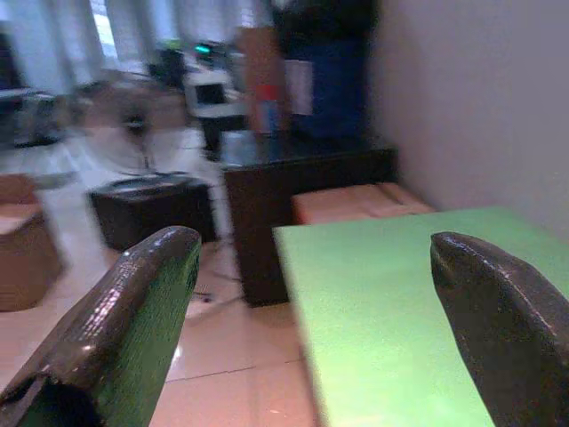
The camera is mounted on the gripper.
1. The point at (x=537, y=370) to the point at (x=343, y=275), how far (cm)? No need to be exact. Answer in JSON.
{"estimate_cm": 42}
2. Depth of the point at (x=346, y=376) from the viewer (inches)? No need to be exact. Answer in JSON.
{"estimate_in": 14}
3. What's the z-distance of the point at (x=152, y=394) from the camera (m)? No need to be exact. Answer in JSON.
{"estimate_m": 0.08}
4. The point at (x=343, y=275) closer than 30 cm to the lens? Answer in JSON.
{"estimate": false}
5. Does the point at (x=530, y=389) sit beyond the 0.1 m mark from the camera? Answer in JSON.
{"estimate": false}
